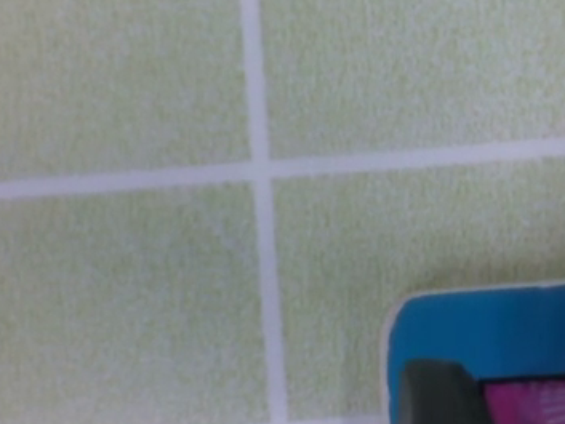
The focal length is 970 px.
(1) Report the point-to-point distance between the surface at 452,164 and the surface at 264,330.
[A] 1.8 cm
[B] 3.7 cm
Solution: B
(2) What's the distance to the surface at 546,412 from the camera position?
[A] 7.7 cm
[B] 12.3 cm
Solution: B
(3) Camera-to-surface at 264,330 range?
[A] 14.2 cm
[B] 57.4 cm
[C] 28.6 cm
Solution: A
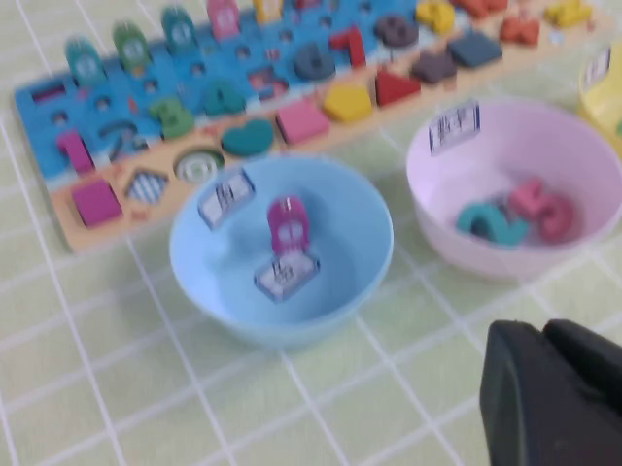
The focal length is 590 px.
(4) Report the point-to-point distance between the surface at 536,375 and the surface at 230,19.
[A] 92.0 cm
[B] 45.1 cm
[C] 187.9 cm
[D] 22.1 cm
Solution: B
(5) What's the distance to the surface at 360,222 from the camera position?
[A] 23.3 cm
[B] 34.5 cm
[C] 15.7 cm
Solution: B
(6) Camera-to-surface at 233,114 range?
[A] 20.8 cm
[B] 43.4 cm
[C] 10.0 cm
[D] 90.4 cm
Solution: B
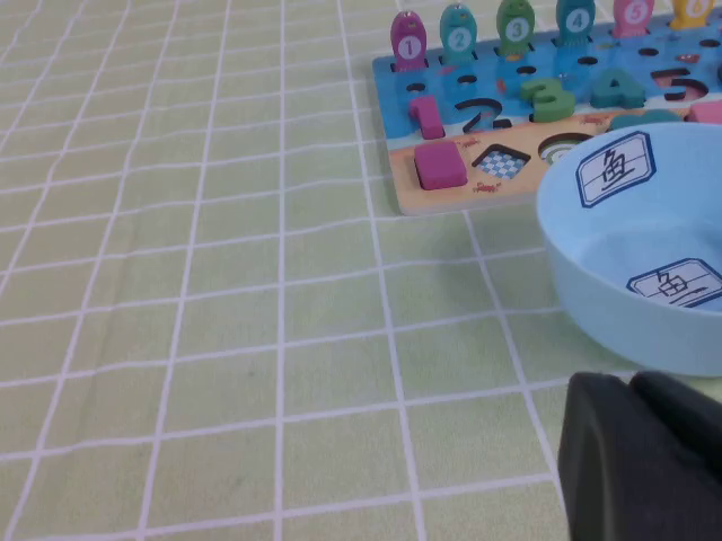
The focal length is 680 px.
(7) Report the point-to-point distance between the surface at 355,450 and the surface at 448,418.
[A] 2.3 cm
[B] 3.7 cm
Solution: B
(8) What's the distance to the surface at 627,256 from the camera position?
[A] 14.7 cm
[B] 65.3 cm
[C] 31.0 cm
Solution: C
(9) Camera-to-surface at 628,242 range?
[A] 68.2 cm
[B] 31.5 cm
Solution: B
